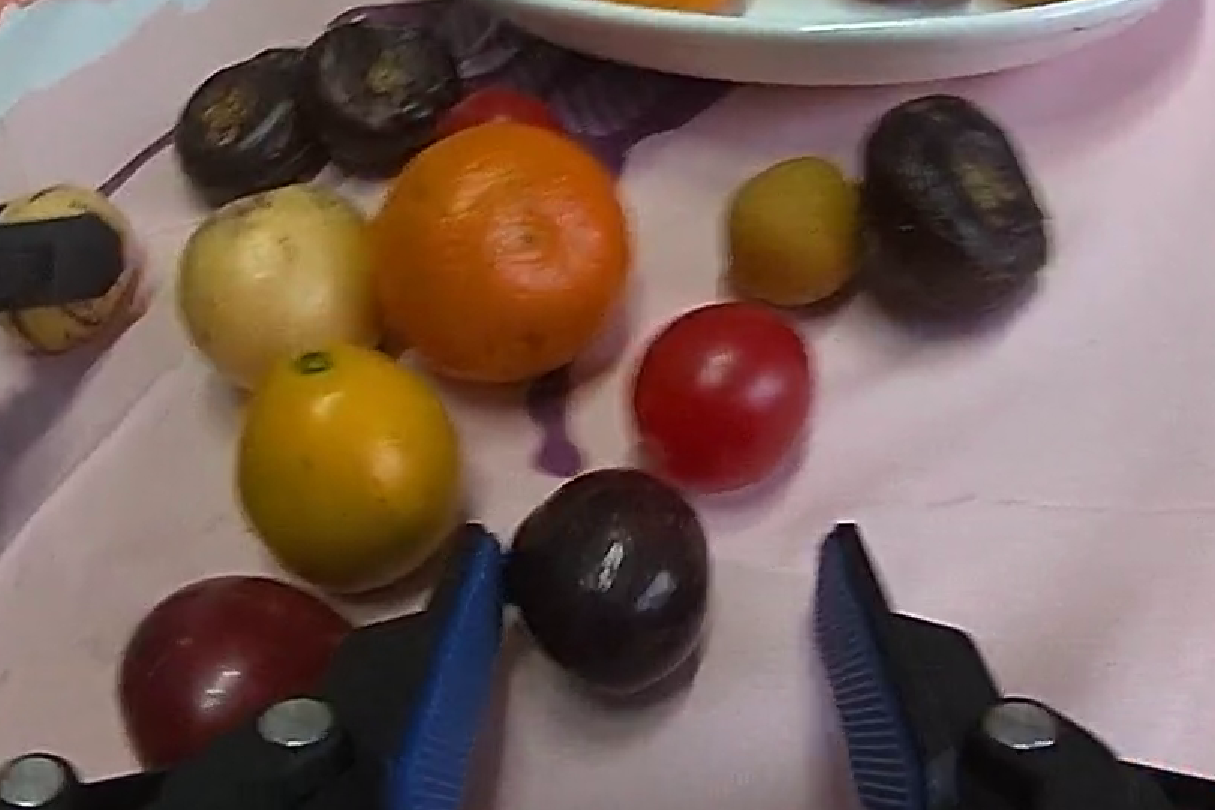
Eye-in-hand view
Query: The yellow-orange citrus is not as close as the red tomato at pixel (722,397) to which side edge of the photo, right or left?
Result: right
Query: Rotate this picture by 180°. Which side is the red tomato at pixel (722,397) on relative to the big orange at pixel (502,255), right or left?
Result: left
